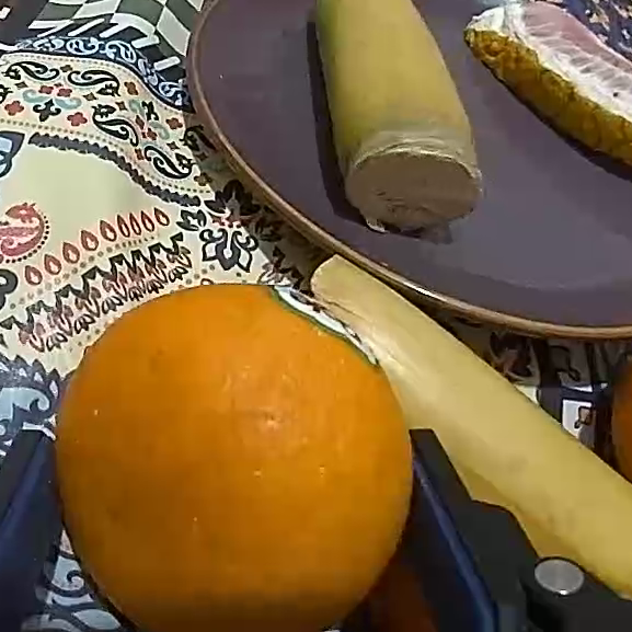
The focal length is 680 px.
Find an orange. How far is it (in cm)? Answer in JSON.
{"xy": [230, 444], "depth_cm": 8.8}
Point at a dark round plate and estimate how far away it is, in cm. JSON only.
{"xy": [577, 245], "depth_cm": 18.3}
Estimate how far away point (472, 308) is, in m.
0.146
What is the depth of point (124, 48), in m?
0.193
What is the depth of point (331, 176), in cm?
18.1
